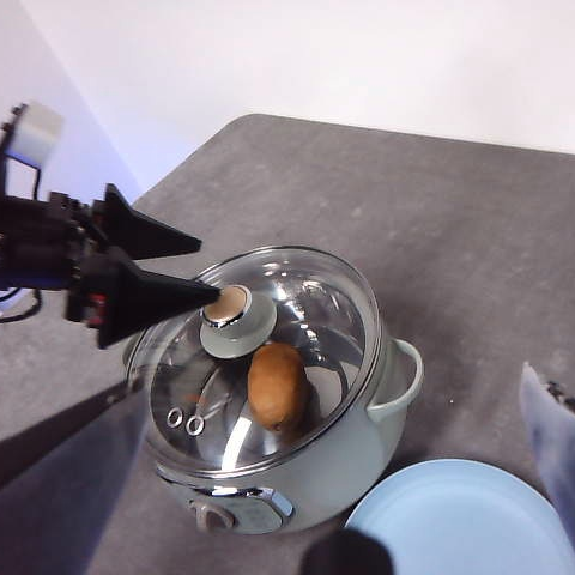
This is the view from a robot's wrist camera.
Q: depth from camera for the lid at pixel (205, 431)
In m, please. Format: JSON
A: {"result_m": 0.098}
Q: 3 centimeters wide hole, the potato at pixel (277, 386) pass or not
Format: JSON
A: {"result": false}
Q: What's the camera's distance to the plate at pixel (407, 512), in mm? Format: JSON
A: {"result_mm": 482}
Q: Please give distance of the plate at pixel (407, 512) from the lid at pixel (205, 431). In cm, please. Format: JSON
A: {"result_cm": 43.1}
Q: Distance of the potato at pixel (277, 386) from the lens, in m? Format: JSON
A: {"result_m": 0.483}
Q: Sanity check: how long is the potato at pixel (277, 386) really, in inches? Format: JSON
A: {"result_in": 3.3}
